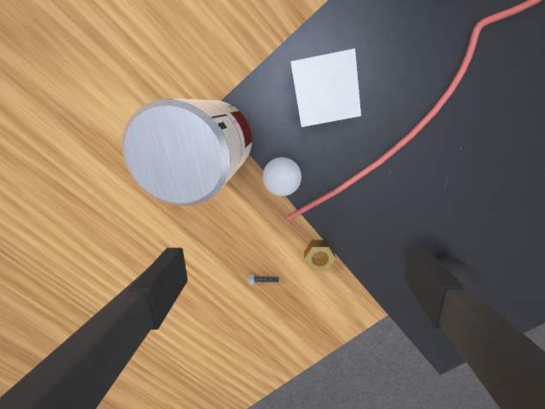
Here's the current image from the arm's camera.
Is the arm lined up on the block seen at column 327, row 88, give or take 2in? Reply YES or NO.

NO

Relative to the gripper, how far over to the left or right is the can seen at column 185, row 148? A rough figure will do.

left 7cm

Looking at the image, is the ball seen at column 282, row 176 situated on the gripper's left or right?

left

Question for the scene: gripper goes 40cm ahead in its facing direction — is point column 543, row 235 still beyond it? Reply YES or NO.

NO

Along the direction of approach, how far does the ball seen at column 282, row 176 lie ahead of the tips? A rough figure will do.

roughly 14cm

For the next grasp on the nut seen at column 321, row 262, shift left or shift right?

right

